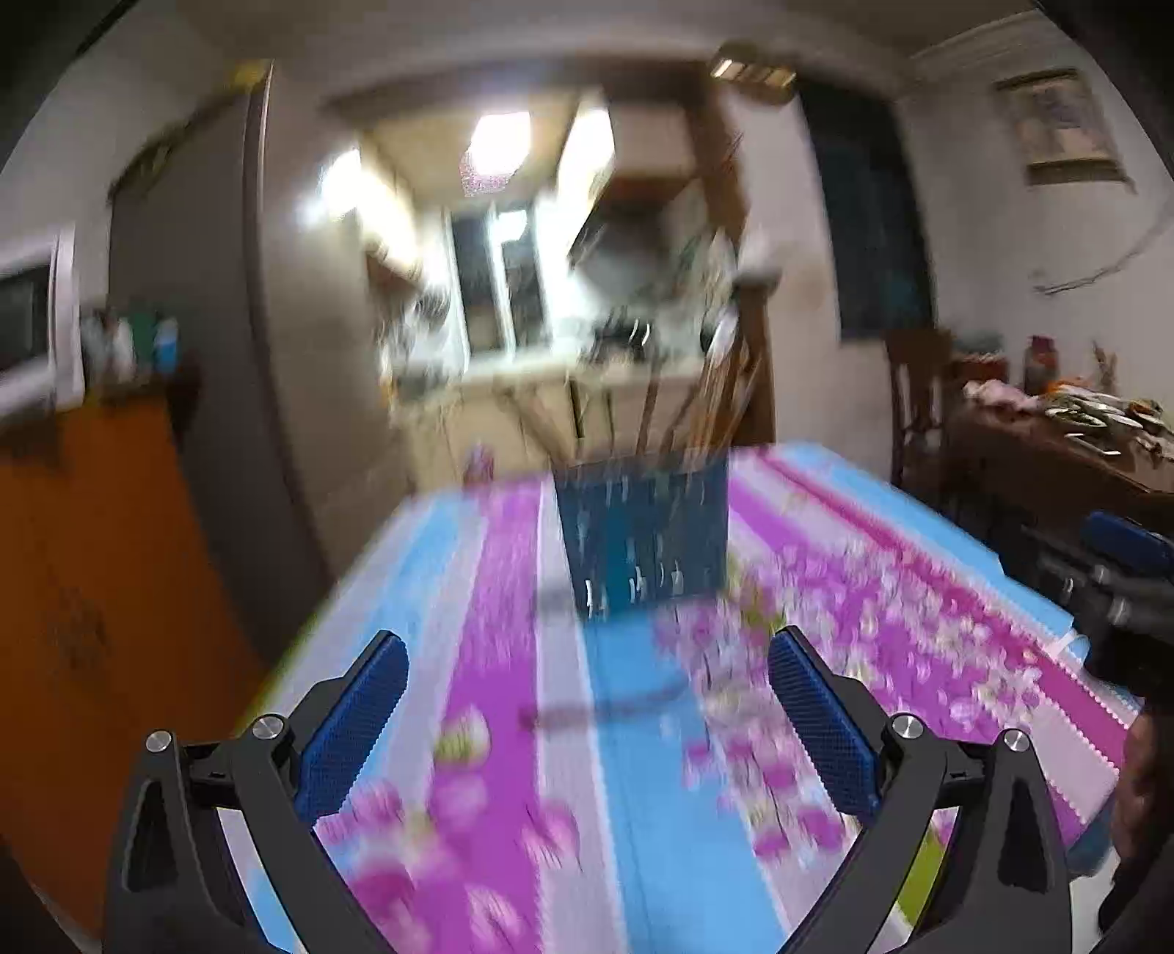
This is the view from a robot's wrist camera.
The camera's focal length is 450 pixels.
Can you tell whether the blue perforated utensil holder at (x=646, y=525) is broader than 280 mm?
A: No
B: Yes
A: No
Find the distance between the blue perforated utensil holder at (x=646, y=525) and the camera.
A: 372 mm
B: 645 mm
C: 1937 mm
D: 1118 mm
A: 372 mm
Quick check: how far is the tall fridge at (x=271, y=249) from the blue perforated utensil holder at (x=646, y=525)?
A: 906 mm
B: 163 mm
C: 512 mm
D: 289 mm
A: 906 mm
